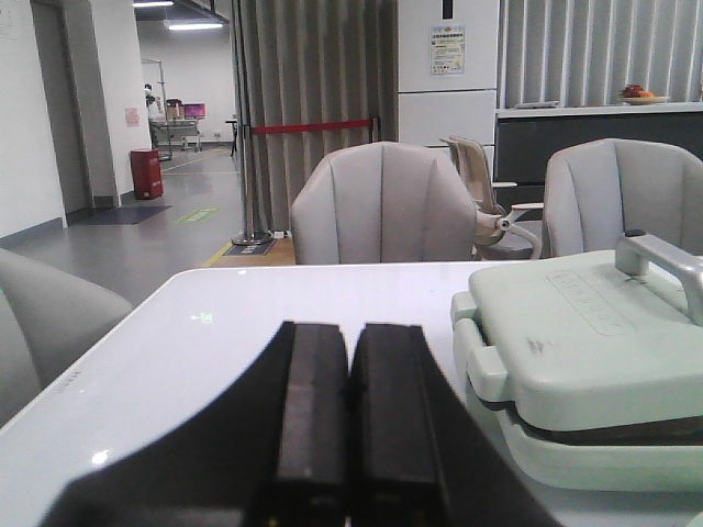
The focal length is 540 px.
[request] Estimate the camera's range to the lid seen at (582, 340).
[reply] Approximately 387 mm
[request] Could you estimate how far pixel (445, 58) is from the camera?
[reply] Approximately 3191 mm
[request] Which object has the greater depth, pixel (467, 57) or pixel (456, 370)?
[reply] Pixel (467, 57)
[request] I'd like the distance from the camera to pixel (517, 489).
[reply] Approximately 70 mm
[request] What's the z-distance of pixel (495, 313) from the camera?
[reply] Approximately 466 mm
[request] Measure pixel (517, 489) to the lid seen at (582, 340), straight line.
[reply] Approximately 351 mm
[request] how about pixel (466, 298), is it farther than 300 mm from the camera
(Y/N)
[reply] Y
